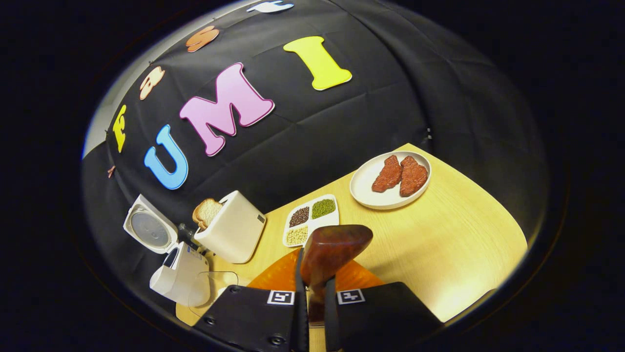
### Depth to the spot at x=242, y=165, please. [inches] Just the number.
22.5

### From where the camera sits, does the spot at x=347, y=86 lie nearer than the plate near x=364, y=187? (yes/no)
No.

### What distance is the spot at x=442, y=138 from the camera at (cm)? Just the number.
47.0

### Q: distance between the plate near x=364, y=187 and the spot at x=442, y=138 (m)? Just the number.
0.493

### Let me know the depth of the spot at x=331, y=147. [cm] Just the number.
55.6

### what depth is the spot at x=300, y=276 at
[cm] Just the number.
8.5

